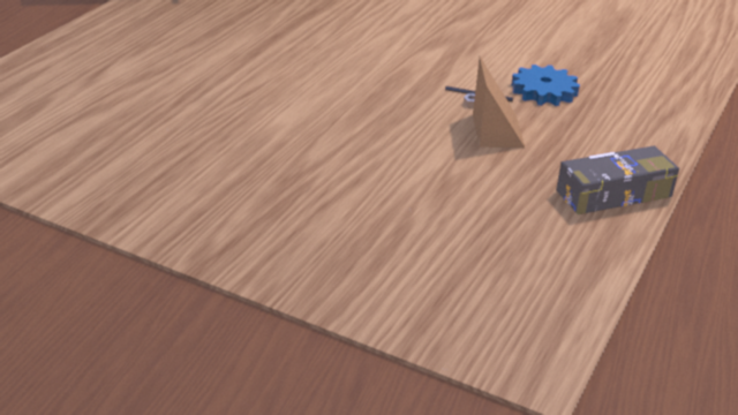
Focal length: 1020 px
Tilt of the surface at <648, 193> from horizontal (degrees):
90
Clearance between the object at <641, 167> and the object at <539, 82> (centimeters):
9.0
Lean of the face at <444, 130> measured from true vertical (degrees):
90
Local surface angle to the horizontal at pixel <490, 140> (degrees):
90
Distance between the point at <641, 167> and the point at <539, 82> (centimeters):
13.1
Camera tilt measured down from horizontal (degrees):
35
